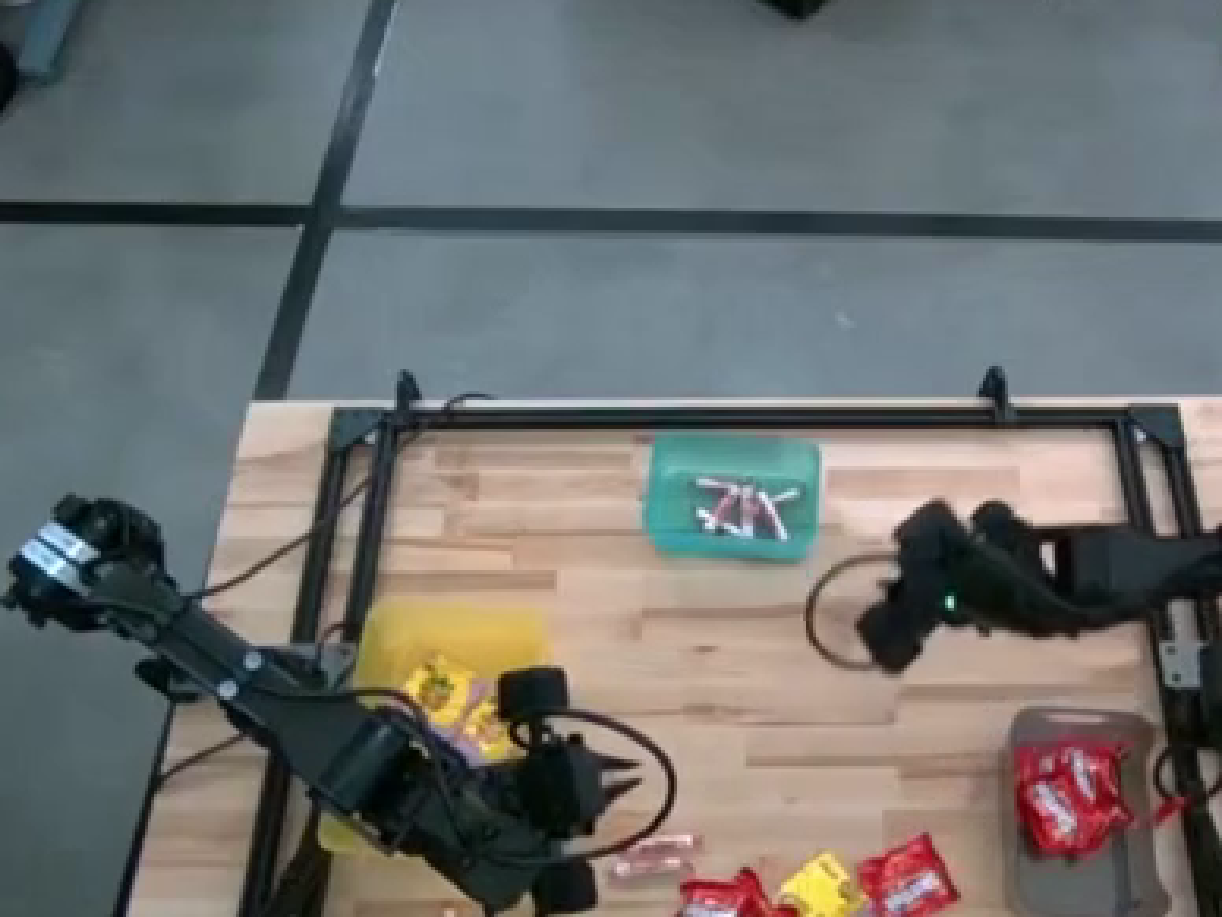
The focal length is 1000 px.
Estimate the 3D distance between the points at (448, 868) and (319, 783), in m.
0.10
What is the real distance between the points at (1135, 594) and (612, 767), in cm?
42.6
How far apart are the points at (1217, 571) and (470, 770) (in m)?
0.55
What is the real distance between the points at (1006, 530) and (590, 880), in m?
0.47
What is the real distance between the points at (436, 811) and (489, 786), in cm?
7.4
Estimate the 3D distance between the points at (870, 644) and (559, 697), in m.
0.27
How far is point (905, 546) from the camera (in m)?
0.83
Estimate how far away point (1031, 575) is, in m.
0.76
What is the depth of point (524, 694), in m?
0.79
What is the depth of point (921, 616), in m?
0.88
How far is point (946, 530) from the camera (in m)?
0.77
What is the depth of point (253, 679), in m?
0.66
